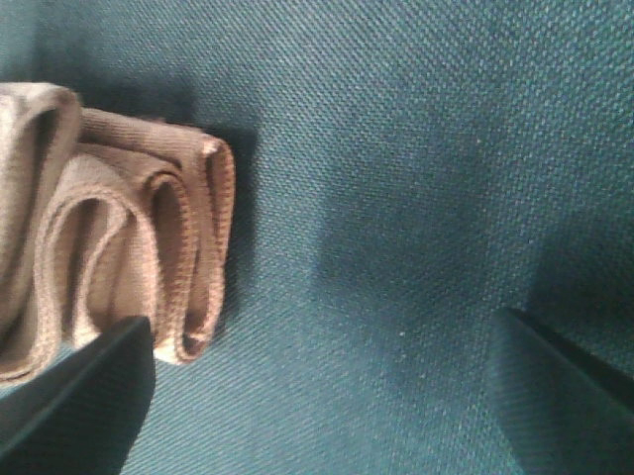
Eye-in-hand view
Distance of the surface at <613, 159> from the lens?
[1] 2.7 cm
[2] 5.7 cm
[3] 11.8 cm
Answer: [3] 11.8 cm
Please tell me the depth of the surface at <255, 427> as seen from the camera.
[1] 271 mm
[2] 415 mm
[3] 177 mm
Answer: [3] 177 mm
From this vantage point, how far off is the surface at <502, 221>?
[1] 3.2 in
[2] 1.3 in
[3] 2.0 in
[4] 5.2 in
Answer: [4] 5.2 in
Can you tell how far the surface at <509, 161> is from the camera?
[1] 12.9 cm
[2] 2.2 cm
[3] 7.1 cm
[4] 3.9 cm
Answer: [1] 12.9 cm
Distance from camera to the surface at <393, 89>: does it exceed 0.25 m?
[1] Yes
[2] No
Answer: [2] No
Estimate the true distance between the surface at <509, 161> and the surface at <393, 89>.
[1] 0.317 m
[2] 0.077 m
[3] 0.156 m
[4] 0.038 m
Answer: [4] 0.038 m
